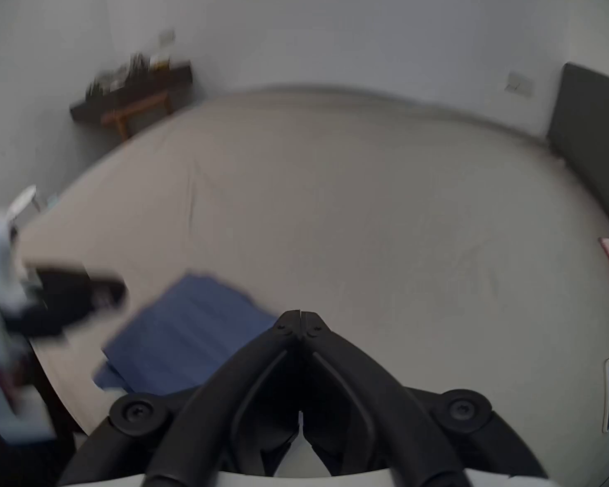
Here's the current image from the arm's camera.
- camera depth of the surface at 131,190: 516 millimeters.
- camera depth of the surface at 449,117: 780 millimeters.
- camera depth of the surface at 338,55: 932 millimeters.
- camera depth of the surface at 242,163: 558 millimeters.
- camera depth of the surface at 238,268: 345 millimeters.
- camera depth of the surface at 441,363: 234 millimeters.
